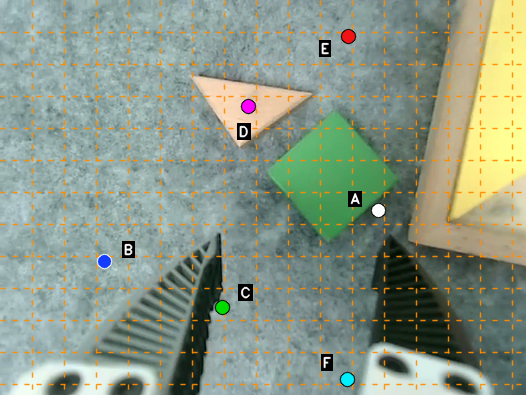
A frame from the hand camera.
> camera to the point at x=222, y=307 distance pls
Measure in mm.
155 mm.
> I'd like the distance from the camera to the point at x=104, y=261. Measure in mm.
163 mm.
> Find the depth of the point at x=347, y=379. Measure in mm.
151 mm.
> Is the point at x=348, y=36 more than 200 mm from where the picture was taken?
No.
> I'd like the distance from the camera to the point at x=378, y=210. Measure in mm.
150 mm.
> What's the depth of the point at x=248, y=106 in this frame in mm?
148 mm.
